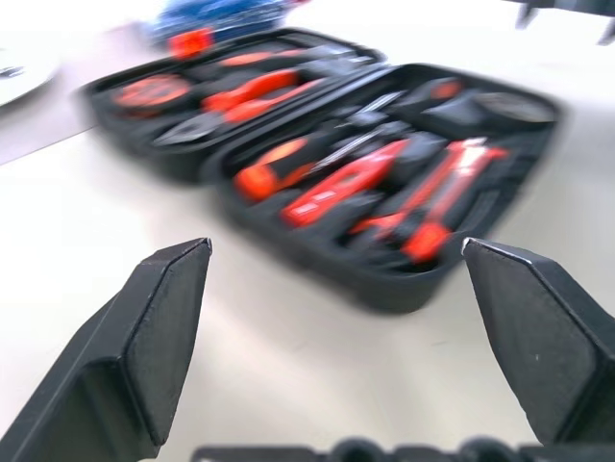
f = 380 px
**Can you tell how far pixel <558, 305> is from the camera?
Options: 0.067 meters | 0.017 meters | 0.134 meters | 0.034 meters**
0.067 meters

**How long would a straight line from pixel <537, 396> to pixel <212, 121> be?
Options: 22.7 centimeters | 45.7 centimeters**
22.7 centimeters

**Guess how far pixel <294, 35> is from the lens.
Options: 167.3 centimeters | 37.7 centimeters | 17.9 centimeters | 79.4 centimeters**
37.7 centimeters

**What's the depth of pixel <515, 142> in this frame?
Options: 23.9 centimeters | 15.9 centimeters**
23.9 centimeters

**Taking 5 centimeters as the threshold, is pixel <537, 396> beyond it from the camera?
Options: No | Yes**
Yes

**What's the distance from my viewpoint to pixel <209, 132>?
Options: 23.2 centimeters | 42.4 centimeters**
23.2 centimeters

